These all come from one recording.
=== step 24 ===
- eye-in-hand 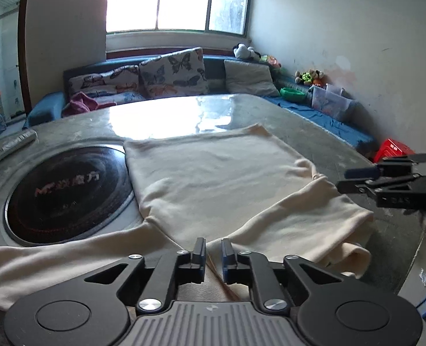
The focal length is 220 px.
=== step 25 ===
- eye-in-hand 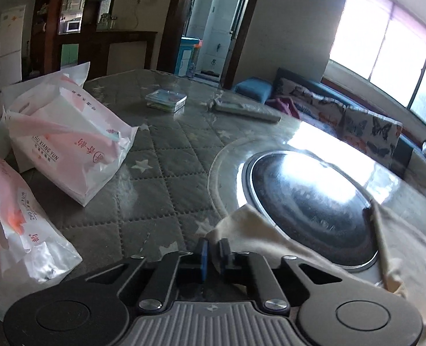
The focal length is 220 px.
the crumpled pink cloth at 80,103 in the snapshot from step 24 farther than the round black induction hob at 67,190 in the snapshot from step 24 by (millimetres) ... 973
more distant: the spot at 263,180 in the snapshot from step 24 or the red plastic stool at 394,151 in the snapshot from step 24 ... red plastic stool at 394,151 in the snapshot from step 24
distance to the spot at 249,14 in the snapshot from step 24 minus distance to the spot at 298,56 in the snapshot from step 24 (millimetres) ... 391
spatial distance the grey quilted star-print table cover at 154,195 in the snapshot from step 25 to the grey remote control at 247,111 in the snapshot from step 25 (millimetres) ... 322
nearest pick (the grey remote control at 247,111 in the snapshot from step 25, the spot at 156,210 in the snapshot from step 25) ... spot at 156,210 in the snapshot from step 25
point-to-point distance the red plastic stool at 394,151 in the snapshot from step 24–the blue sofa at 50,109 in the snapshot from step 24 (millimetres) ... 2268
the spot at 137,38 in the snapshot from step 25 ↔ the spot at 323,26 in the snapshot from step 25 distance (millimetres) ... 1840
